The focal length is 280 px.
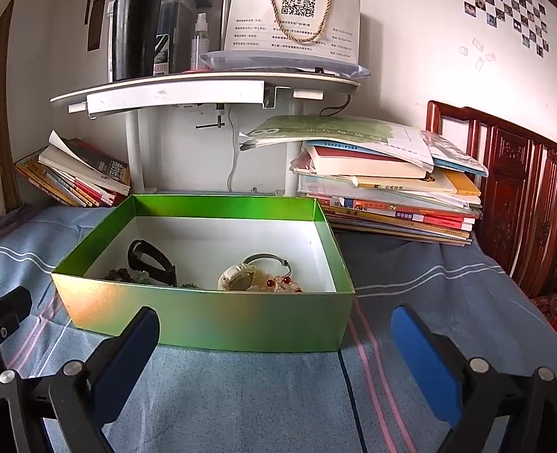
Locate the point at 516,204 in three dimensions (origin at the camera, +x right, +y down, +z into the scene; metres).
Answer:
(0.728, -0.069, 0.619)

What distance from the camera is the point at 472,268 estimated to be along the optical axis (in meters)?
0.351

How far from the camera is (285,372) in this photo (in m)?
0.216

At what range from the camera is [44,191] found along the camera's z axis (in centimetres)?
46.0

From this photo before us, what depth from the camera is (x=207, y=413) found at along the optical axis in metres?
0.174

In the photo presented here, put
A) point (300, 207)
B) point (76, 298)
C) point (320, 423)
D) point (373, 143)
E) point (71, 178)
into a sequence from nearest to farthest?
point (320, 423), point (76, 298), point (373, 143), point (300, 207), point (71, 178)

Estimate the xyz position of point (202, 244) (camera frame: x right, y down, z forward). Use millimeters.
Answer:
(-110, 26, 393)

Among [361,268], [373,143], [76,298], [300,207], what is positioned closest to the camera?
[76,298]

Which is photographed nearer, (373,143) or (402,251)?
(373,143)

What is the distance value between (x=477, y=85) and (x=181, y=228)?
2.527 feet

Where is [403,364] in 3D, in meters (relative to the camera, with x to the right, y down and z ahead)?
(0.117, 0.128, 0.218)

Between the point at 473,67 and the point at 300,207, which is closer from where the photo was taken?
the point at 300,207

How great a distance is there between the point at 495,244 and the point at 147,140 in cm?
100.9

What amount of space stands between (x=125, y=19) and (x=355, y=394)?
1.712 ft

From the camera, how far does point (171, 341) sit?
0.741ft

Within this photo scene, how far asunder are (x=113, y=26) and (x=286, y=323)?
451 millimetres

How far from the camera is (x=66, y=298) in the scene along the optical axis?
0.669 feet

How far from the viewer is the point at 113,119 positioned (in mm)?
554

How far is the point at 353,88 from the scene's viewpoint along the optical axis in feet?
1.040

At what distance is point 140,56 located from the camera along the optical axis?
0.308 meters

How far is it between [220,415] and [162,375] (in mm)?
63

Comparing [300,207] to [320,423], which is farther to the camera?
[300,207]

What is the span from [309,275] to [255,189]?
35.3cm
